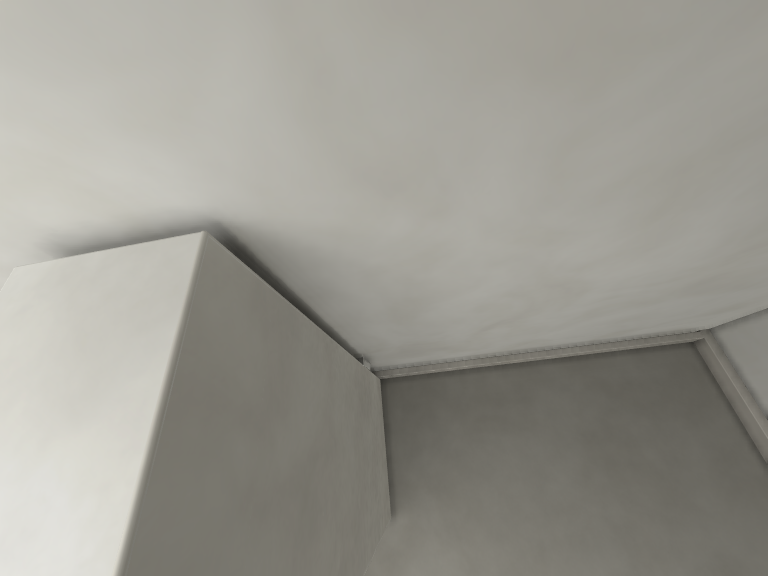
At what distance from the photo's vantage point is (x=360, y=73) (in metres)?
0.330

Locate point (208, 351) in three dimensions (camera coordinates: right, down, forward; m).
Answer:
(-0.271, 0.098, 0.433)

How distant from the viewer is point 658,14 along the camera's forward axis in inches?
12.03

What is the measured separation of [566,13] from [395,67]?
18.6 cm

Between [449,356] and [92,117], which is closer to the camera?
[92,117]

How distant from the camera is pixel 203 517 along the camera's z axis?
1.243 ft

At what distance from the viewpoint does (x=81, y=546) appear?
289 mm

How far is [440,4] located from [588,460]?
83.91 inches

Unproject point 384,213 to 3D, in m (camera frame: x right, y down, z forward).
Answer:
(0.001, -0.146, 0.547)

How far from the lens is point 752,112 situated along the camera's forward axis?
16.61 inches

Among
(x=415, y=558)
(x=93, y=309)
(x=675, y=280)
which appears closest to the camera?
(x=93, y=309)

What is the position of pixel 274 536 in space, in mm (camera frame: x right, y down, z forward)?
(-205, 466, 524)

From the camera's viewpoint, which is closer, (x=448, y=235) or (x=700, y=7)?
(x=700, y=7)

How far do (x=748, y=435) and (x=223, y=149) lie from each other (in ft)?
8.810

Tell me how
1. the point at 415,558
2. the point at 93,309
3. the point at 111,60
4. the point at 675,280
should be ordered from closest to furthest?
the point at 111,60
the point at 93,309
the point at 675,280
the point at 415,558

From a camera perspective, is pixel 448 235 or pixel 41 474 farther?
pixel 448 235

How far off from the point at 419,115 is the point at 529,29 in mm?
142

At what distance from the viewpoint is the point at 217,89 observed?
332 millimetres

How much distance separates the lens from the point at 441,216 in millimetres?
569

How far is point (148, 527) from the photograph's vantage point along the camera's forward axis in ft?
1.010

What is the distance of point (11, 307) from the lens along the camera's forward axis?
0.460m

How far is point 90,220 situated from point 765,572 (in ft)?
9.315

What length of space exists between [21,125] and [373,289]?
2.212ft
